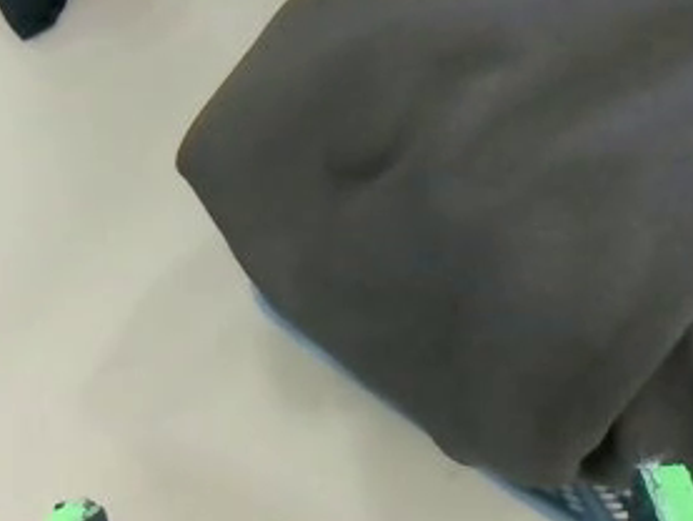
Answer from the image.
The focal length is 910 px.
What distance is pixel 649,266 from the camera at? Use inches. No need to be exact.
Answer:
9 in.
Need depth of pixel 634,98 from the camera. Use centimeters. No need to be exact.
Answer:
24 cm.
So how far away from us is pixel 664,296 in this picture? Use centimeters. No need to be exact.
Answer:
22 cm.
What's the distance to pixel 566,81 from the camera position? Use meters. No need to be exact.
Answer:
0.24 m.
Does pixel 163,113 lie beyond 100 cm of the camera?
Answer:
Nope.
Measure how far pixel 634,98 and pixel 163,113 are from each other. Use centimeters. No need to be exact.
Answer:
29 cm.
